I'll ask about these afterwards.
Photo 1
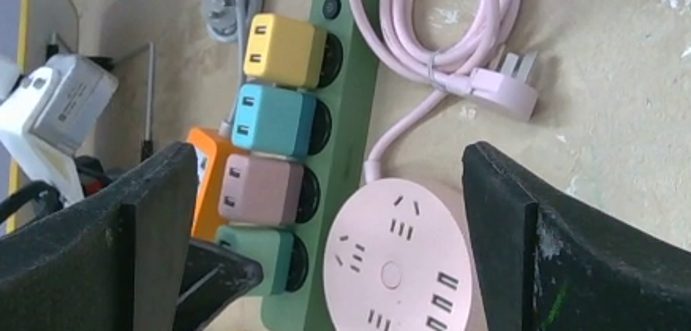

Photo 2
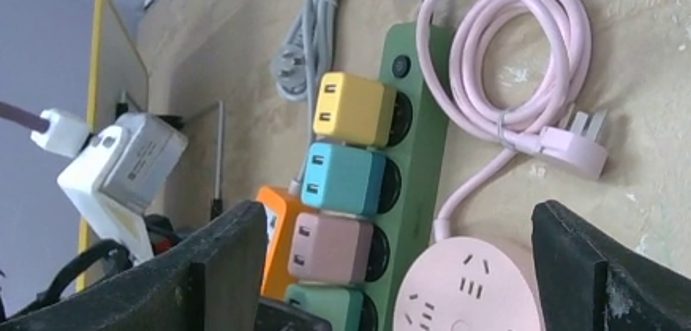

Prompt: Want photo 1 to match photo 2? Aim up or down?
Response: up

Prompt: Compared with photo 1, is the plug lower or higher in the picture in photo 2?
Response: lower

